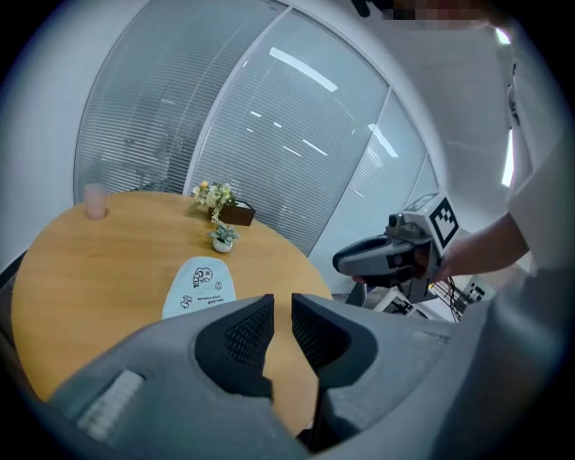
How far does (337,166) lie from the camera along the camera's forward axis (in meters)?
1.023

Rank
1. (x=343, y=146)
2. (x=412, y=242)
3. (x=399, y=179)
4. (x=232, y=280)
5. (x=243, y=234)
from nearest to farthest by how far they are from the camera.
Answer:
1. (x=412, y=242)
2. (x=232, y=280)
3. (x=243, y=234)
4. (x=343, y=146)
5. (x=399, y=179)

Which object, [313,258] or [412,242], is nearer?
[412,242]

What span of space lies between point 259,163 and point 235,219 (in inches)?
17.34

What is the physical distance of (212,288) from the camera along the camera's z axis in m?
0.246

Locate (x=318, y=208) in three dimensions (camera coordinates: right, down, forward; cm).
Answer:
(26.7, -18.6, 114.1)

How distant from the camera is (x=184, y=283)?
0.216 m

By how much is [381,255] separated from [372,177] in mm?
1377

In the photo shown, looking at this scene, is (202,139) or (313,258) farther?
(313,258)

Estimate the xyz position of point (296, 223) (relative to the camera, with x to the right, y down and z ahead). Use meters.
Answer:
(0.072, -0.053, 1.135)

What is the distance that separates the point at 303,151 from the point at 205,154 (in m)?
0.653

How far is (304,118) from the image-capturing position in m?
0.781

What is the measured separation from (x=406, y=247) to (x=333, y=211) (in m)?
1.113

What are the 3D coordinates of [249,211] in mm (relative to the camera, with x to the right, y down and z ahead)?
(-196, -97, 678)

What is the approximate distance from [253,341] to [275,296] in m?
0.318

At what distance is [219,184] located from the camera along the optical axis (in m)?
0.495

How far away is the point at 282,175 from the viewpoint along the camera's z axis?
3.030 feet

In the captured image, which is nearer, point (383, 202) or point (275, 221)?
point (275, 221)

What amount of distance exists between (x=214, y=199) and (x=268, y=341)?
53.0 centimetres

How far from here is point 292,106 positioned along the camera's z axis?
28.32 inches

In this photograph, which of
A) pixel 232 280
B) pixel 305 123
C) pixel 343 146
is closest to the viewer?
pixel 232 280

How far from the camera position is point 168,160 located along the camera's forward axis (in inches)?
24.78

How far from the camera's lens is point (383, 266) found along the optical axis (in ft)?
0.498
